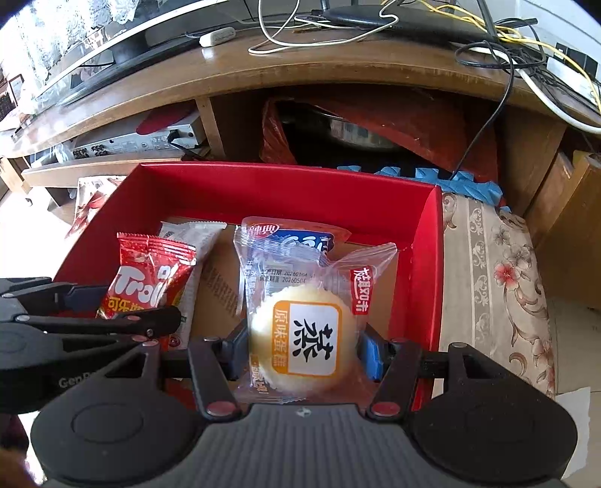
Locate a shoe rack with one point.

Not in frame.

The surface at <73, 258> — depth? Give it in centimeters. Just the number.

18.5

